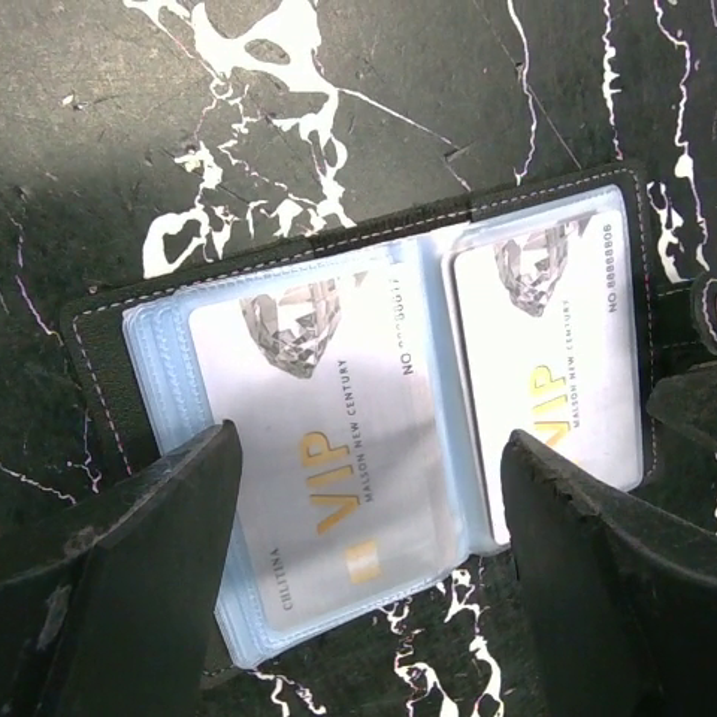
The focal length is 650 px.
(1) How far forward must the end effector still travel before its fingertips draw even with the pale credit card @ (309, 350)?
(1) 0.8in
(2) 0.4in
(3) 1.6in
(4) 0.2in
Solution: 1
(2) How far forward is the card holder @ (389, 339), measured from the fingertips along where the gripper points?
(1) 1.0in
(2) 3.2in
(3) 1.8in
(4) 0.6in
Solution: 1
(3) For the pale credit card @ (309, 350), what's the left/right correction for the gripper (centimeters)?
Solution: left 1.3cm
